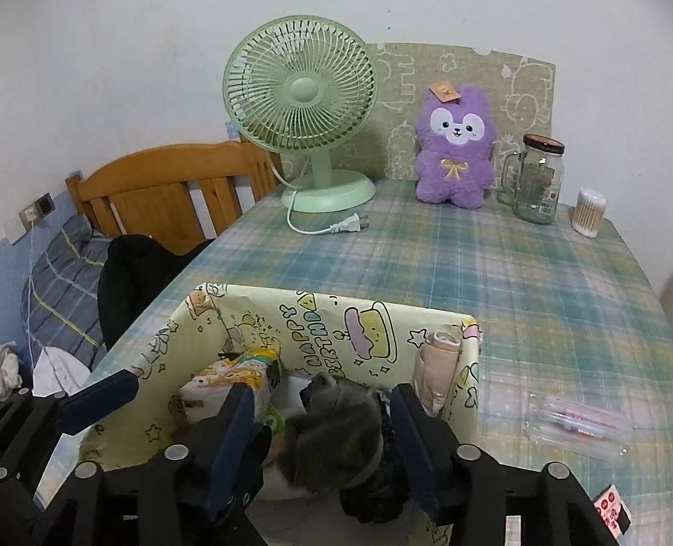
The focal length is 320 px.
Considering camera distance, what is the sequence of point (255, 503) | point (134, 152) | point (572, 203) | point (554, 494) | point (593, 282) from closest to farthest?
point (554, 494)
point (255, 503)
point (593, 282)
point (572, 203)
point (134, 152)

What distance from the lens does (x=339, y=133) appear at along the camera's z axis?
1.445 ft

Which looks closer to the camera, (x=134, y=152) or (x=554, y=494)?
(x=554, y=494)

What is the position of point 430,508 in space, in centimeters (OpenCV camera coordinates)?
(2.5, 5.9, 6.3)

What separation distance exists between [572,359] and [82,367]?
965mm

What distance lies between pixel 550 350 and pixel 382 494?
0.221m

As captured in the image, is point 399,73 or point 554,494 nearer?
point 554,494

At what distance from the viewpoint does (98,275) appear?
0.755m

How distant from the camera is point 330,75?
372mm

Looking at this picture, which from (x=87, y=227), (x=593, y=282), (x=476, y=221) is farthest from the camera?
(x=87, y=227)

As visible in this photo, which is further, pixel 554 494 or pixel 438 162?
pixel 438 162

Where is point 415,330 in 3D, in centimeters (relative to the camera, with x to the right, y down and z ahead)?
(4.8, 3.3, 18.5)

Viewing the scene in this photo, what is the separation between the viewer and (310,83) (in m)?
0.365

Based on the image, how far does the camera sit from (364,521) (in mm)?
144

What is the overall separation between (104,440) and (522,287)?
16.46 inches

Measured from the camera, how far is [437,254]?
40.2 cm

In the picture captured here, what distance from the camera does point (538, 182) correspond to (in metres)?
0.423

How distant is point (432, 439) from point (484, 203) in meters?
0.527

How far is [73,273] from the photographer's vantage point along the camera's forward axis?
2.490 ft

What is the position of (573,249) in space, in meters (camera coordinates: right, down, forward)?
(0.364, -0.048, 0.393)

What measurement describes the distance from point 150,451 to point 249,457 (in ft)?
0.390

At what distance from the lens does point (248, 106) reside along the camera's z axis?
1.284ft

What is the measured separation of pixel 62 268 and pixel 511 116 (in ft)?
4.211
